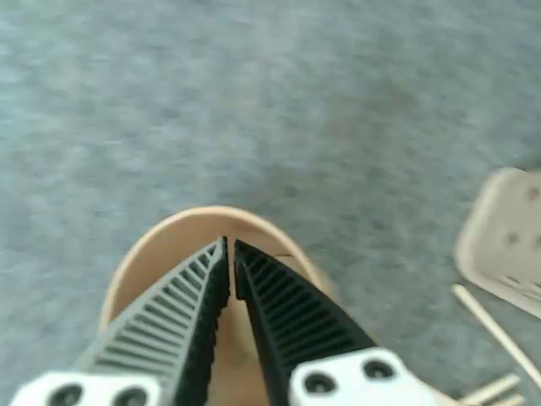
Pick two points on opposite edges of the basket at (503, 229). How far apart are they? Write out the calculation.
Physical size: about 6.8 cm
Opposite edges: (497, 172), (497, 295)
Size in pixels = 295 - 172 = 123 px
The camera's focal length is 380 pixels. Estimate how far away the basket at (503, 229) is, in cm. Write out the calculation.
Distance = focal length * physical size / size in pixels = 380 * 6.8 / 123 = 21.0 cm
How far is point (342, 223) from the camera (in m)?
0.200
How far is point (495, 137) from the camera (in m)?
0.210
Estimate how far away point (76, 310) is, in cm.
18.2
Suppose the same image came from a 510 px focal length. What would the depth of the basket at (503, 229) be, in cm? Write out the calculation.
Distance = focal length * physical size / size in pixels = 510 * 6.8 / 123 = 28.2 cm
